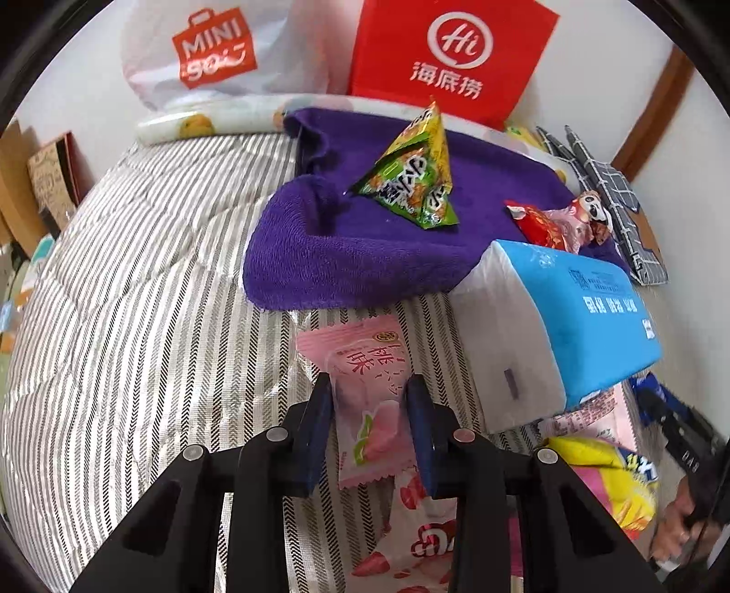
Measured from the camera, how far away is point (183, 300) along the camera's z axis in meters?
0.133

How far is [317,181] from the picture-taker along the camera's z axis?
0.157 meters

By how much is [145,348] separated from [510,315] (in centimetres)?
18.4

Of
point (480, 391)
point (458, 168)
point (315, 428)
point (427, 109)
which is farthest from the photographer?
point (458, 168)

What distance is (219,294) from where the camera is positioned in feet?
0.460

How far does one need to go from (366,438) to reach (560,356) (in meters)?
0.085

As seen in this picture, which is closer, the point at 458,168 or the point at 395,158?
the point at 395,158

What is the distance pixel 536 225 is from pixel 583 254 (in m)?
0.089

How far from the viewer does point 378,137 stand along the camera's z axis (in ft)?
0.830

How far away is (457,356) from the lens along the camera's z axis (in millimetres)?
150

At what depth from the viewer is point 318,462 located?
76 mm

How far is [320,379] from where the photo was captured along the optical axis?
0.361 feet

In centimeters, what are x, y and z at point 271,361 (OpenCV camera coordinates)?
(-4.8, 2.5, 12.7)

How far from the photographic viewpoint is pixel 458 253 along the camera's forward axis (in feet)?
0.466

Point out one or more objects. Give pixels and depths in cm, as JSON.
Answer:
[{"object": "pink peach-flavour packet", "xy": [365, 402], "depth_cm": 10.7}]

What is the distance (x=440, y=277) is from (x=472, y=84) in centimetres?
31.0

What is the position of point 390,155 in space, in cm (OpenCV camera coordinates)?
(1.3, -10.5, 17.0)

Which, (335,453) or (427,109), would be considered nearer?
(335,453)
